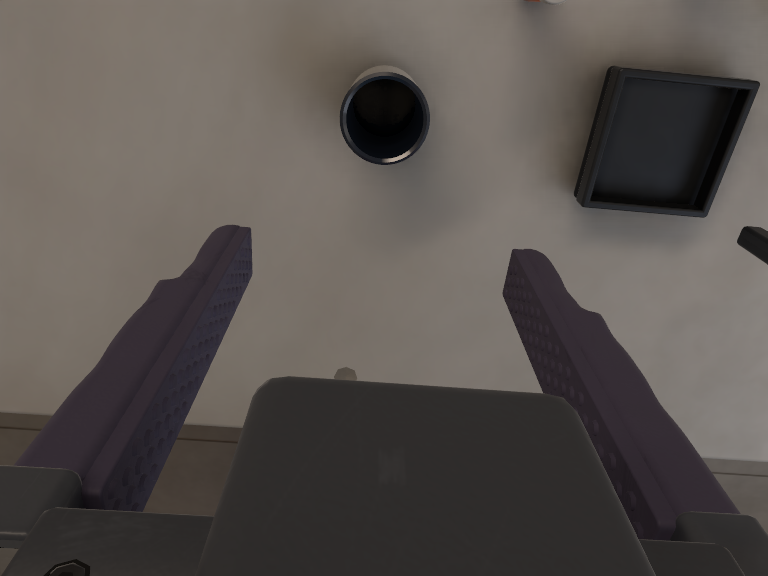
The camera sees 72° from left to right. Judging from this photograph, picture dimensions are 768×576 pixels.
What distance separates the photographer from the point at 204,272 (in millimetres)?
132

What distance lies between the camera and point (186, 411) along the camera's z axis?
0.11m

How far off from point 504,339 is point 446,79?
0.23 metres

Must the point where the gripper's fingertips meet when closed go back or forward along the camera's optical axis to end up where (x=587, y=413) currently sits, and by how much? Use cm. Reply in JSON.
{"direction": "back", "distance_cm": 6.3}

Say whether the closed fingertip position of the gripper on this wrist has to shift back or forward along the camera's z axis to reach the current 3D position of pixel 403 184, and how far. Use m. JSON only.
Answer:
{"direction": "forward", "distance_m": 0.240}

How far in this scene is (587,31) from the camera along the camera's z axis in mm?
359

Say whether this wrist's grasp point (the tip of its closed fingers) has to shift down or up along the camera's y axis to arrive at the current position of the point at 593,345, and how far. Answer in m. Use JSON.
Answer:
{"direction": "down", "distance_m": 0.021}

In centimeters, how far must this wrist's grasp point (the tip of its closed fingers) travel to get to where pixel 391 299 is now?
29.0

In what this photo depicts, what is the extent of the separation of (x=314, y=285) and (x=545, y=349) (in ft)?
1.11

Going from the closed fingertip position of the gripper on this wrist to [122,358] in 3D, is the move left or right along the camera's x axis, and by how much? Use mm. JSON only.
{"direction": "left", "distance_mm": 49}

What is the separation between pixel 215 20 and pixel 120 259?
0.21m

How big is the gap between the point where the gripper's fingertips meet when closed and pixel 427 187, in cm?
25.4

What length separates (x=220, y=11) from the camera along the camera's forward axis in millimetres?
352

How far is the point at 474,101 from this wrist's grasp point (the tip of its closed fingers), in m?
0.26

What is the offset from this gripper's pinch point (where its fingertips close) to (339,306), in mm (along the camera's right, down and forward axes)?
(-38, 25, 292)

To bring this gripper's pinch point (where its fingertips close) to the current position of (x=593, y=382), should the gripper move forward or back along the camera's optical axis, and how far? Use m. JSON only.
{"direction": "back", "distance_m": 0.061}

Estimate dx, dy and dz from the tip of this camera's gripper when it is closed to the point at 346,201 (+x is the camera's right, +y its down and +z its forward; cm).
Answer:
(-2.8, -5.9, 24.7)

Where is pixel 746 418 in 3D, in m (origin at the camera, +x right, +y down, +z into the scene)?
(0.359, 0.129, 0.524)

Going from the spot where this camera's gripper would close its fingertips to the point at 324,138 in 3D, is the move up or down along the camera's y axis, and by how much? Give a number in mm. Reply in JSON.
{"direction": "up", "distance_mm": 102}

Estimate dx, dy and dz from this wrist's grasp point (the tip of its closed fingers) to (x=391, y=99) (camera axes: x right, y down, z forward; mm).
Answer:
(6, -125, 205)
